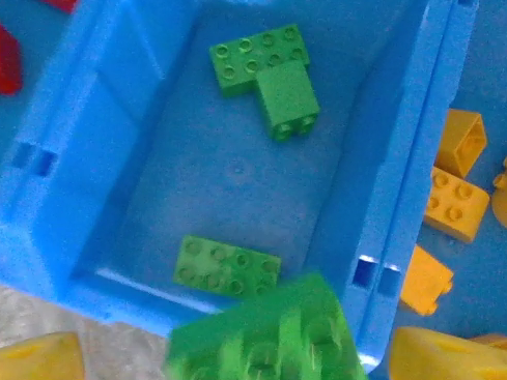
Prompt: The green brick at (212, 266) stays where it is. Does the blue bin at (502, 51) need to be moved left or right to reach it?
Response: Left.

Prompt: Down or up in the picture: which way must the blue bin at (502, 51) go to end up at the green brick at (212, 266)?
Response: Down.

